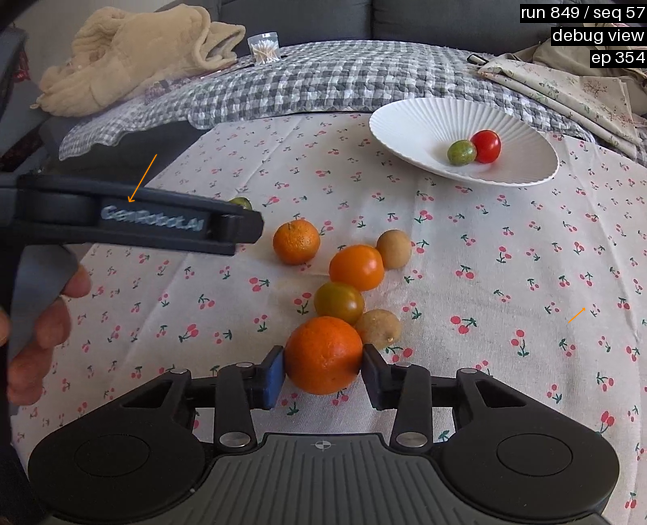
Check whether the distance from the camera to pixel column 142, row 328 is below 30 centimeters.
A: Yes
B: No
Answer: A: Yes
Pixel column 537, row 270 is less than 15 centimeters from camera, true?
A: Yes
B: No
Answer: B: No
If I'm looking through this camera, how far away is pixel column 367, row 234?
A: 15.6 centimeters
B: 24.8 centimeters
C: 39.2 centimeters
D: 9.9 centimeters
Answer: B: 24.8 centimeters
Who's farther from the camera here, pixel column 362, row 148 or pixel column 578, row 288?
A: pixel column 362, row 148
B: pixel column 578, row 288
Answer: A: pixel column 362, row 148
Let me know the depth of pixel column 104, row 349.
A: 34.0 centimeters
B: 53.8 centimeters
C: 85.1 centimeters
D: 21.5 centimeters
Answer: D: 21.5 centimeters
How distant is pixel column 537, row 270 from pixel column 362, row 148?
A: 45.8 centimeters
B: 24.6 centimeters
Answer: B: 24.6 centimeters
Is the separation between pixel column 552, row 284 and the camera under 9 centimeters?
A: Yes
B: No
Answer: B: No
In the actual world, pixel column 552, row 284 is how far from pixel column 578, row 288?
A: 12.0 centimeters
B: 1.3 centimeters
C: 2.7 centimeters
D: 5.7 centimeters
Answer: C: 2.7 centimeters
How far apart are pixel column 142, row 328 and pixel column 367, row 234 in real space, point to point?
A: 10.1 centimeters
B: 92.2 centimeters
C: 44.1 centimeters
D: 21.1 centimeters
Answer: D: 21.1 centimeters
